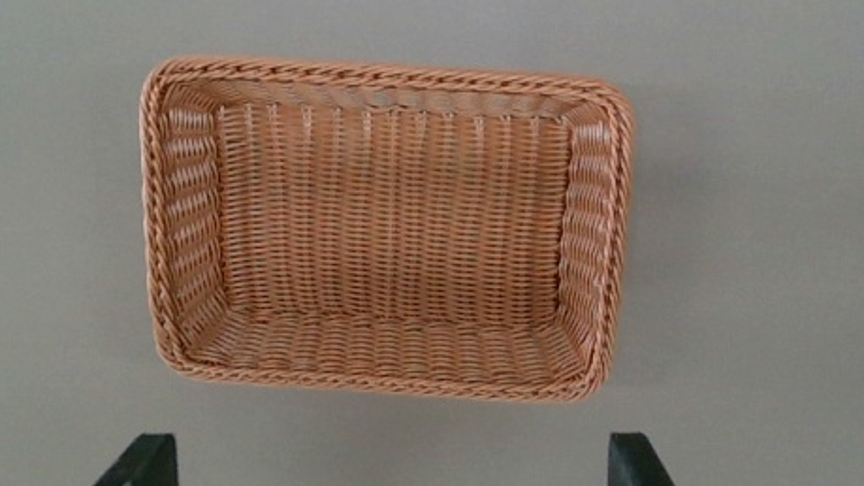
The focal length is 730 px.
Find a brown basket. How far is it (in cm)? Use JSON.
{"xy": [366, 226], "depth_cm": 57.9}
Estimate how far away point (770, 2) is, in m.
0.540
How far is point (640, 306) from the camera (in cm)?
59.5
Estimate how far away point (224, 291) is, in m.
0.594
